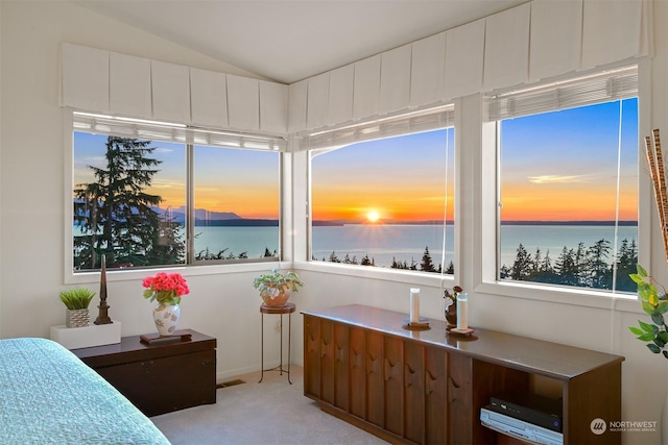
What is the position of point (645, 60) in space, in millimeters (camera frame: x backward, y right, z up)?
(-2416, 1475, 766)

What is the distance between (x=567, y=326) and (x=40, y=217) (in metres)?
3.33

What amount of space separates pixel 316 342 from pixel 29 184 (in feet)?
7.18

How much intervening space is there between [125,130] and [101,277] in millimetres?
1136

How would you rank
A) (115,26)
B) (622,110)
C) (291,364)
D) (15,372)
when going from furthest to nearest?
(291,364), (115,26), (622,110), (15,372)

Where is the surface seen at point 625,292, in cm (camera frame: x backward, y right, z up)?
(-258, 148, -35)

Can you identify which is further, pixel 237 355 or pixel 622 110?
pixel 237 355

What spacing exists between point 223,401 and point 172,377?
430 mm

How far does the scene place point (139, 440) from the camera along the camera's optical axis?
1397 millimetres

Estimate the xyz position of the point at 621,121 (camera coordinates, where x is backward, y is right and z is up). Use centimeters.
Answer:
(-262, 147, 52)

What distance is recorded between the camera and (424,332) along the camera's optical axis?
296cm

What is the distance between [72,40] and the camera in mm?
3539

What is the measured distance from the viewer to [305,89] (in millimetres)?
4418

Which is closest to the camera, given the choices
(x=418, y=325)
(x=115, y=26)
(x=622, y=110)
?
(x=622, y=110)

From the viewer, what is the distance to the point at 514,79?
2.90 metres

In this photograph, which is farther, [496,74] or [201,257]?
[201,257]

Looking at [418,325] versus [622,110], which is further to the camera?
[418,325]

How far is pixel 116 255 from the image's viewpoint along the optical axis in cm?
388

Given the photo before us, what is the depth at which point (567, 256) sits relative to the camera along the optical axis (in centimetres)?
291

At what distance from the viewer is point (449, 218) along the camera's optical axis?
3.46 metres

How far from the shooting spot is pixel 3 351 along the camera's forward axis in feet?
7.55

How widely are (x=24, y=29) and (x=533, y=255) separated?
11.7ft

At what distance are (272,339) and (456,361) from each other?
2.32 meters
